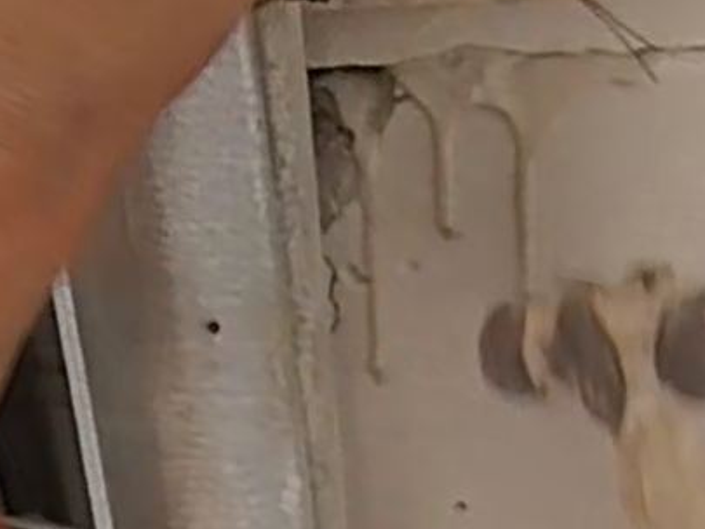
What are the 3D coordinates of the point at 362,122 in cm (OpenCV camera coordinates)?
(0.3, -4.3, 40.5)

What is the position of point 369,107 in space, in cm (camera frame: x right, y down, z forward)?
(0.5, -4.8, 40.4)

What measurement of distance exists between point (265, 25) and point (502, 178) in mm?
99

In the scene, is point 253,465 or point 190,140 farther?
point 253,465

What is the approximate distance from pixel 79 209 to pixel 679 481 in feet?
0.457

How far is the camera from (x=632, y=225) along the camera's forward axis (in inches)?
16.01

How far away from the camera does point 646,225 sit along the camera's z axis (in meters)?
0.407

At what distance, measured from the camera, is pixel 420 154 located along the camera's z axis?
15.82 inches

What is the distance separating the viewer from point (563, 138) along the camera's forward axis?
0.398m

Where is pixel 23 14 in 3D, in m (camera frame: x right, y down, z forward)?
(-0.062, -0.047, 0.250)

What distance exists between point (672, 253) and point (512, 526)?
0.116 m

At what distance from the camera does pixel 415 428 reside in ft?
1.443

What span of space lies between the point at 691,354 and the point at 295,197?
0.138 meters

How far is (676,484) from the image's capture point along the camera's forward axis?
281 millimetres

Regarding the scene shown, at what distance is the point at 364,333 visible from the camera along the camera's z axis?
42.9cm

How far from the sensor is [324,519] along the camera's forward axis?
402 mm

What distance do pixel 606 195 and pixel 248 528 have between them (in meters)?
0.165

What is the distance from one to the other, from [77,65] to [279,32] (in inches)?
3.87

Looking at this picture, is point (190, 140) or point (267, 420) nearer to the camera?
point (190, 140)

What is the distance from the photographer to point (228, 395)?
426 mm
